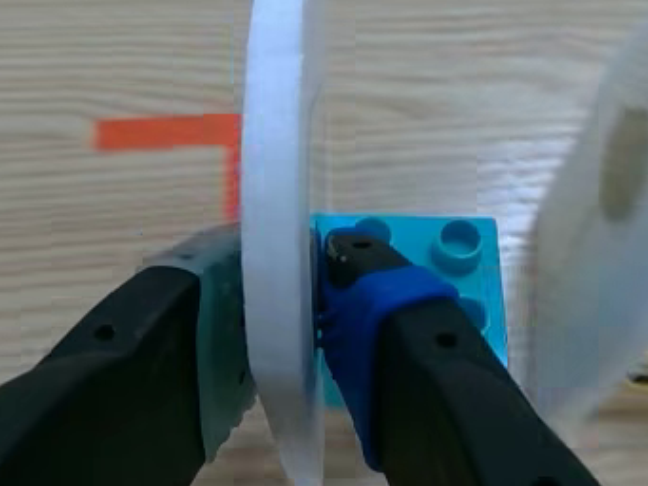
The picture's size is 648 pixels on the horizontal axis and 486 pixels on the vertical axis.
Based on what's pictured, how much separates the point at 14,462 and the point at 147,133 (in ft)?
0.44

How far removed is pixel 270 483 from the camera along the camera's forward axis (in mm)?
154

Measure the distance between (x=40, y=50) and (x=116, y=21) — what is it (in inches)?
0.86

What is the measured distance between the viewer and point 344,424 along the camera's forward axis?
0.16 m

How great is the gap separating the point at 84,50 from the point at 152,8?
0.02m

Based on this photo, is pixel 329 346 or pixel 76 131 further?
pixel 76 131

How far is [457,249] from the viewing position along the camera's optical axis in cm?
13.6

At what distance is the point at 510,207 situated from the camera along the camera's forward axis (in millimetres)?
183

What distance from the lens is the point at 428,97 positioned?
19.8cm

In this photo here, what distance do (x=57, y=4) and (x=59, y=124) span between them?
42 millimetres

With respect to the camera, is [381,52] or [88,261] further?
[381,52]

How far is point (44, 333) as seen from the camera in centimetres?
16.9

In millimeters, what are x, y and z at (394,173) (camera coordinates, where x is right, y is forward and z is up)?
(18, 187, 18)

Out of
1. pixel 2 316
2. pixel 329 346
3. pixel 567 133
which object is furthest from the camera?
pixel 567 133

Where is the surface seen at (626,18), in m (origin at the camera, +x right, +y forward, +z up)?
(0.088, 0.211, 0.066)

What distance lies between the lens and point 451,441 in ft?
0.24

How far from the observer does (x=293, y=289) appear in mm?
88
